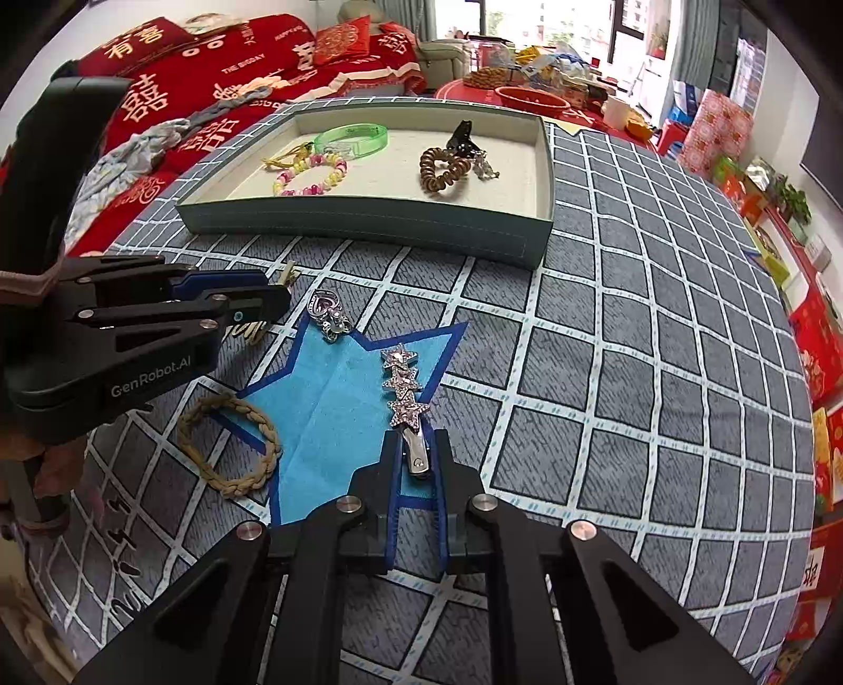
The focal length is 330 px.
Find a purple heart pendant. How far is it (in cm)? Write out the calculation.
Pixel: (329, 311)
Opposite edges: (315, 322), (342, 306)
Size in the image = sqrt((342 - 315)^2 + (322 - 306)^2) = 31 px
Real size ≈ 1.6 cm
Depth = focal length * real size / size in the image = 330 * 1.6 / 31 = 17.0 cm
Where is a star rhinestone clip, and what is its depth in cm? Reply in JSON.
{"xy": [403, 390], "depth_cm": 13.9}
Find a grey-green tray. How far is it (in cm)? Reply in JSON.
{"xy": [369, 227], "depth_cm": 18.3}
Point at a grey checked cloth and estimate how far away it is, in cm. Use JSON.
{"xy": [631, 369], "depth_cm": 13.9}
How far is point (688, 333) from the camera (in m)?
0.15
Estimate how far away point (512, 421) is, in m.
0.13
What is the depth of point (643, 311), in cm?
15.6
